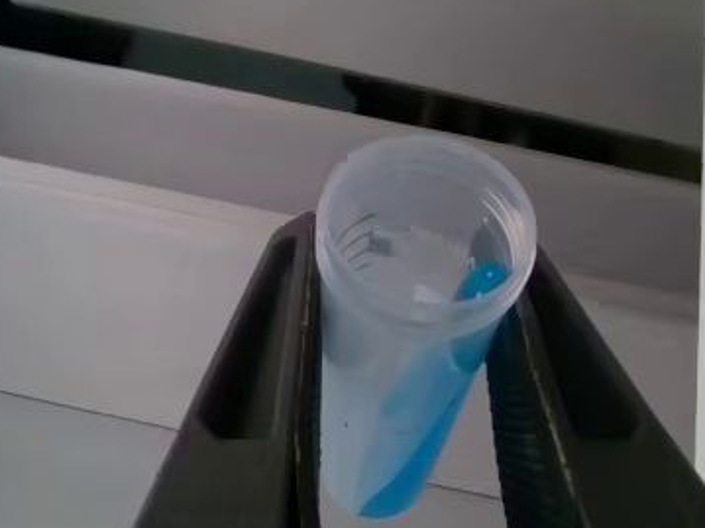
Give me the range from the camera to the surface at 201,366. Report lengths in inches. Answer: Maybe 40.3 inches.
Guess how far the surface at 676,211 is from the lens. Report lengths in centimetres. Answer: The surface at 676,211 sits about 112.3 centimetres away.
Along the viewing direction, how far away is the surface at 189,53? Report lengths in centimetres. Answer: It's 149.8 centimetres away.
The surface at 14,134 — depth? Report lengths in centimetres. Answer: Roughly 113.5 centimetres from the viewpoint.
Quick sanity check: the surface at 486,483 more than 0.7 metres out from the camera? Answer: yes
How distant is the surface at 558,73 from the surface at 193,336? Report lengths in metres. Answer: I get 1.069 metres.
